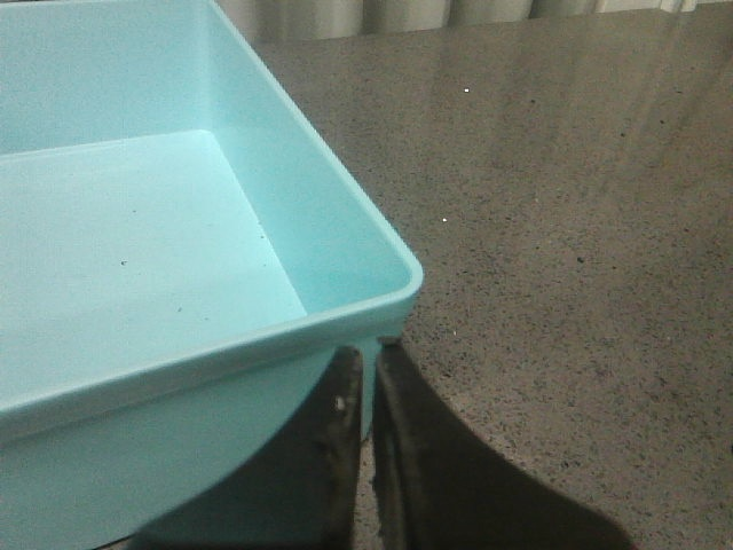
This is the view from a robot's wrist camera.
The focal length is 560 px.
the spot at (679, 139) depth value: 53.4 cm.
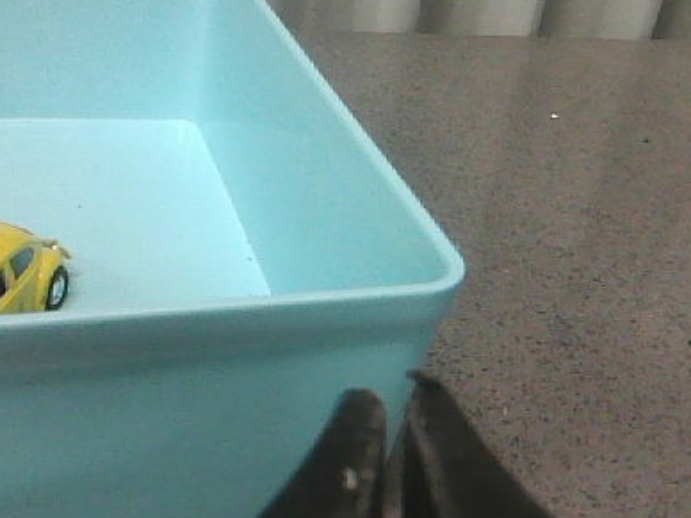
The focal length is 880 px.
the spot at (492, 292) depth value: 41.4 cm.
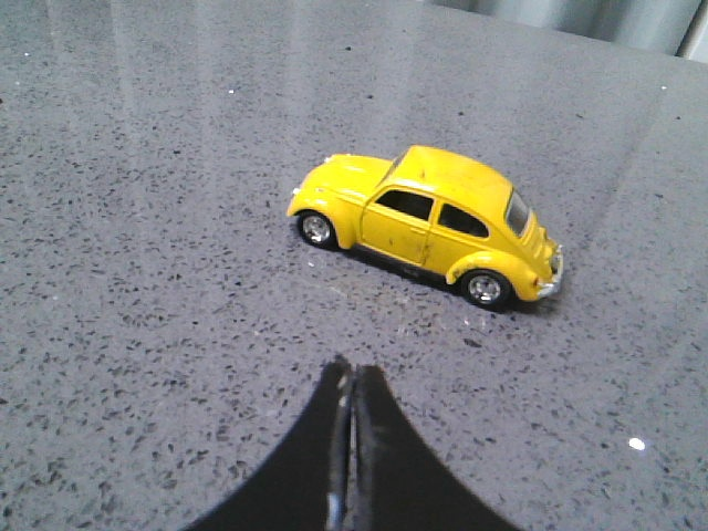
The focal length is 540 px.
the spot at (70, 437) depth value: 14.2 cm.
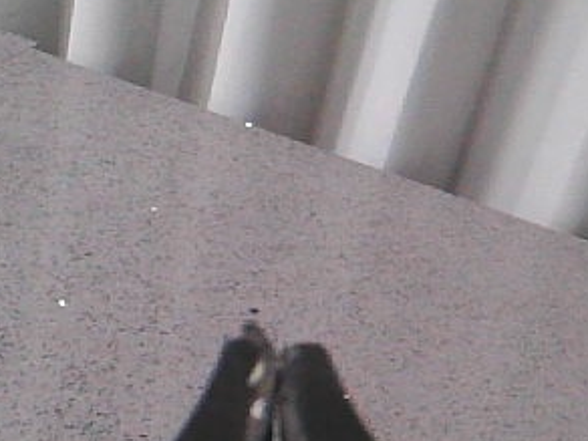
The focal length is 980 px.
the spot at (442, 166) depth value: 72.8 cm.
